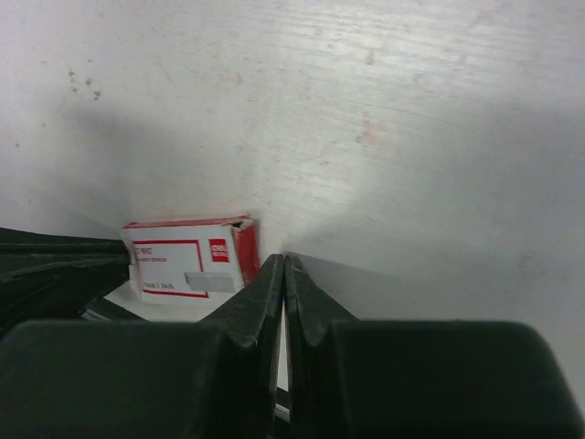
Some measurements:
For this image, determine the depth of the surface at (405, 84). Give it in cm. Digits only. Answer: 11.6
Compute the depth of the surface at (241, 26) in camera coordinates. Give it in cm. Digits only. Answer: 13.3
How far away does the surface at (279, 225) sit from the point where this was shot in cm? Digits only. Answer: 14.8
